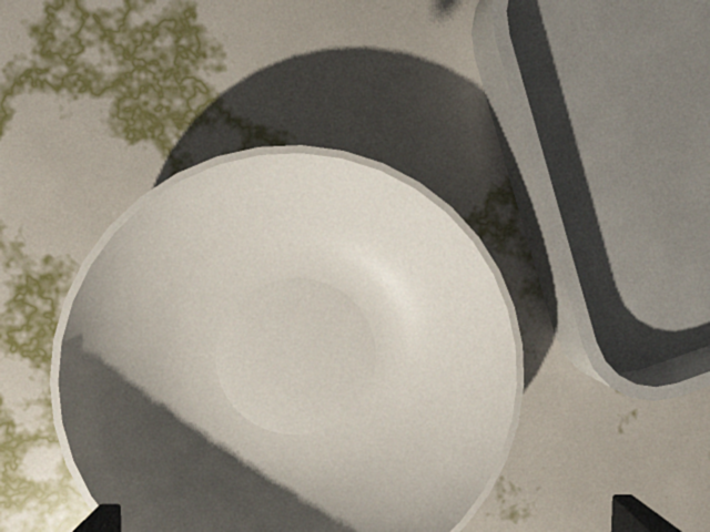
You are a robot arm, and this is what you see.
The range from the camera to the bowl at (287,354) is 272 mm.
The 3D distance between the bowl at (287,354) and the point at (203,8) comes to 162 mm.
The camera is separated from the point at (388,218) by 252 mm.
The point at (457,441) appears at a camera distance of 258 mm.
In the real scene, the point at (24,344) and the point at (388,218) are separated by 175 mm, point to point.
